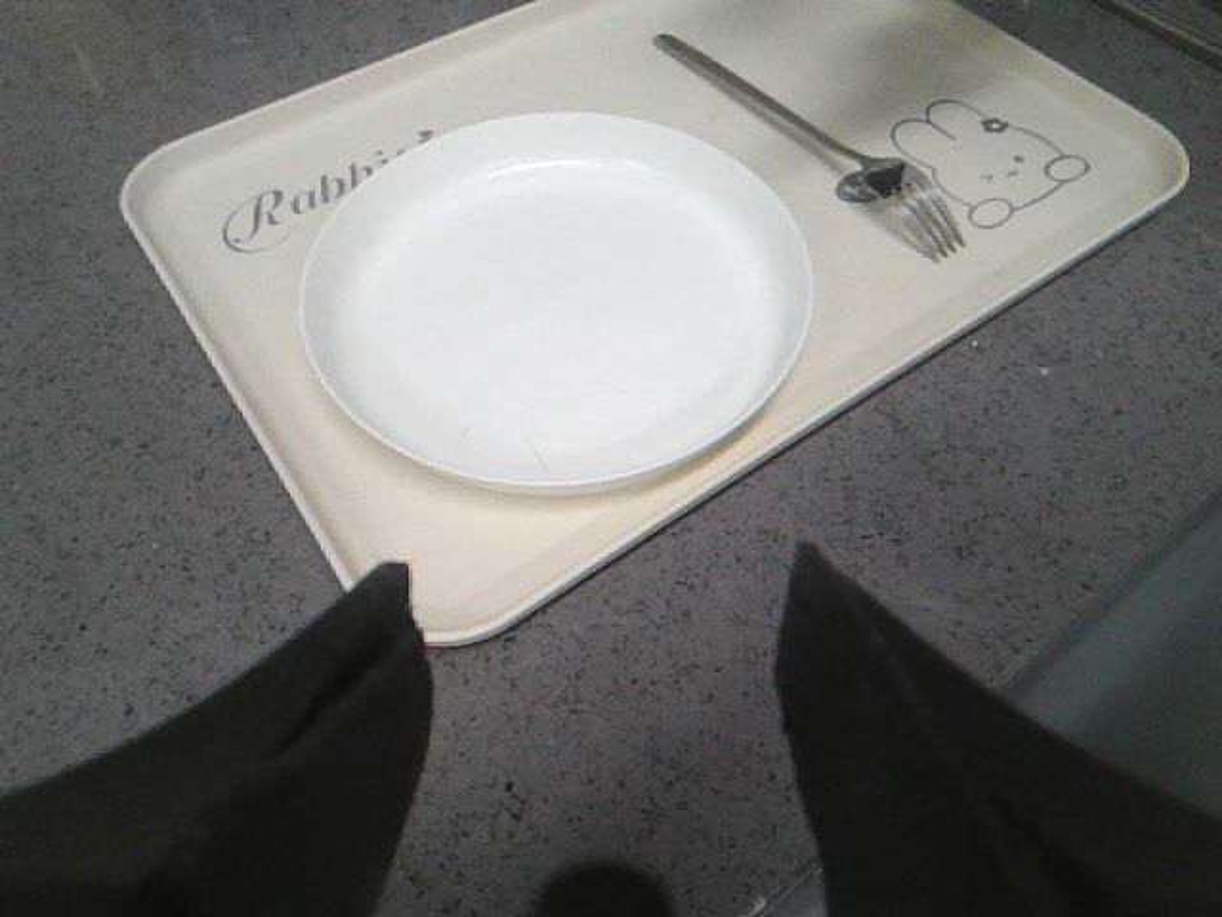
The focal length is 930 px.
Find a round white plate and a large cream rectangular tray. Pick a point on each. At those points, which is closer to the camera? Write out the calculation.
Round white plate: at (558, 300), depth ≈ 35.5 cm
Large cream rectangular tray: at (1051, 167), depth ≈ 39.7 cm
Compare the depths: 35.5 < 39.7
Closer to the camera: round white plate
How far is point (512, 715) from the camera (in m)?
0.267
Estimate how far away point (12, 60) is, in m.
0.460
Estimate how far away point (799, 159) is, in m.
0.403
